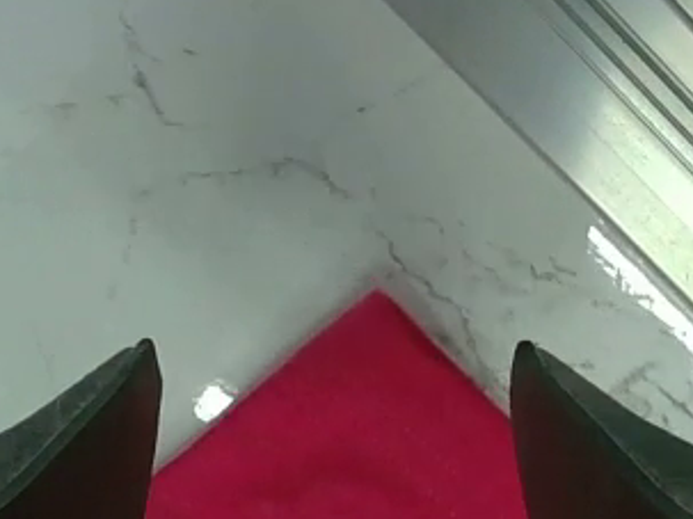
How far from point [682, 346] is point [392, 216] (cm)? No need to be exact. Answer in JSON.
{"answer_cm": 6}
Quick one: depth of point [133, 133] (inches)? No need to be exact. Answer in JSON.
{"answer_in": 7}
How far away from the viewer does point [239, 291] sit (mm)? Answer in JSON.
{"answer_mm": 176}
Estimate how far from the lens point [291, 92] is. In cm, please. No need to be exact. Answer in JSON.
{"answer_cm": 16}
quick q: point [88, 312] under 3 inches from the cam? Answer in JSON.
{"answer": false}
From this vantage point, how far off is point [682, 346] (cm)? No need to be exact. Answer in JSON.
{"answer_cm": 17}
